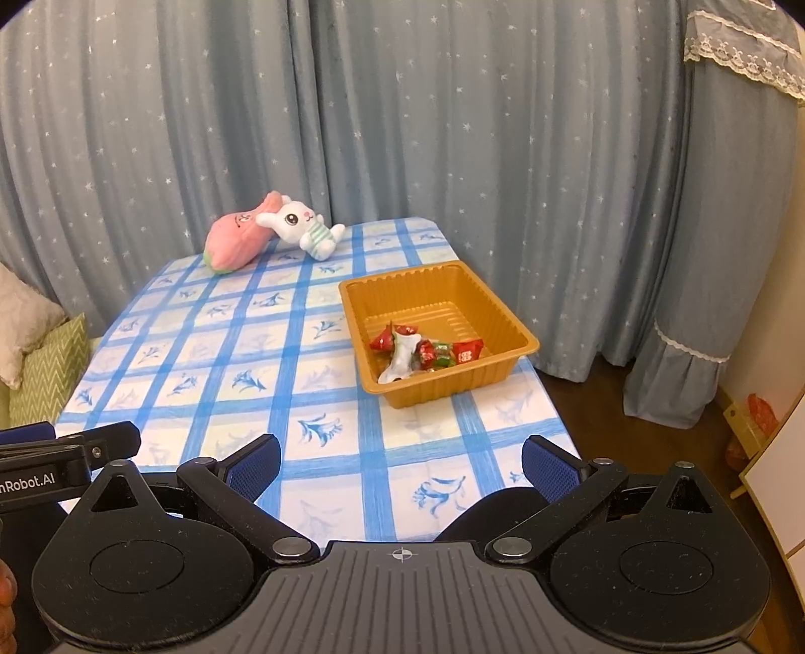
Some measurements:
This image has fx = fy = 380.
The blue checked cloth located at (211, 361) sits 56 centimetres from the camera.
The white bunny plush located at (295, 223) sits 76 centimetres from the camera.
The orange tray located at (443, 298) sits 64 centimetres from the camera.
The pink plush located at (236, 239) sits 77 centimetres from the camera.
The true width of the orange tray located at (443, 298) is 21 centimetres.
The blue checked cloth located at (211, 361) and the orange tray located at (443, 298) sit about 40 centimetres from each other.
